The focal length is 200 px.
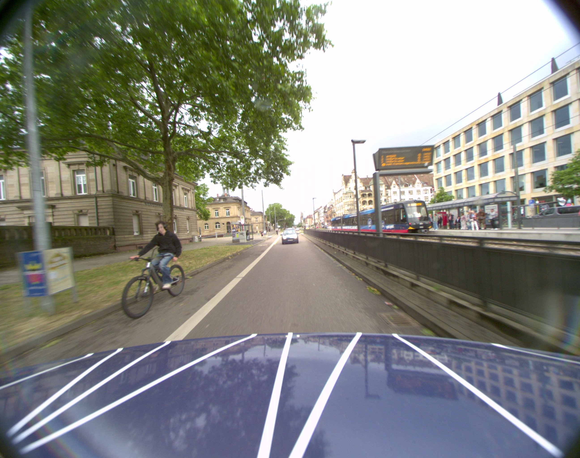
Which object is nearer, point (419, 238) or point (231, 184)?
point (419, 238)

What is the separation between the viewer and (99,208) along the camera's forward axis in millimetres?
17879

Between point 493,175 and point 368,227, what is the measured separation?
27.4 meters

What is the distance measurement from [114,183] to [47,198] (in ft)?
18.8

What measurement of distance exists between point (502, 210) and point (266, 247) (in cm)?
2024

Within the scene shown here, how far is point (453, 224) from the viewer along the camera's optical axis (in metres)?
21.2

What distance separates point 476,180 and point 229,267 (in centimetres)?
4954

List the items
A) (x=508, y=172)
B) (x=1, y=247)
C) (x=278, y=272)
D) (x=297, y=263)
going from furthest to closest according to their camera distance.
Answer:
(x=508, y=172) → (x=1, y=247) → (x=297, y=263) → (x=278, y=272)

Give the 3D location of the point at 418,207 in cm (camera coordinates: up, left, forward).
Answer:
(234, -1243, 1992)

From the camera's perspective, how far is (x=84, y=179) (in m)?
18.2

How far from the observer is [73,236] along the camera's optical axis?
14739 millimetres

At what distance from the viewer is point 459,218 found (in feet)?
66.9

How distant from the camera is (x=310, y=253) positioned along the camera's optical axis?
1258 cm

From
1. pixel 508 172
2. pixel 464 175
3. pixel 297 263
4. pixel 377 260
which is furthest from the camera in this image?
pixel 464 175

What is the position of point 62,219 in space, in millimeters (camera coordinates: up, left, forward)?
(1023, 20132, 17945)

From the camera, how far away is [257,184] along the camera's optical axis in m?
18.5

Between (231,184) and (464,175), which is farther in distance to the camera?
(464,175)

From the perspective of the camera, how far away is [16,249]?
11570 mm

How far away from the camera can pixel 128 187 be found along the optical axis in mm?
19903

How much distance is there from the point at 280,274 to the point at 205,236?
59.2 metres

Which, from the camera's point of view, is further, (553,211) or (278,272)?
(553,211)

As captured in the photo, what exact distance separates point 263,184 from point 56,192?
1874cm

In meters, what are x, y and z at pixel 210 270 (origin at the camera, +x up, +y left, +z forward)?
(-1.71, 3.55, 8.95)
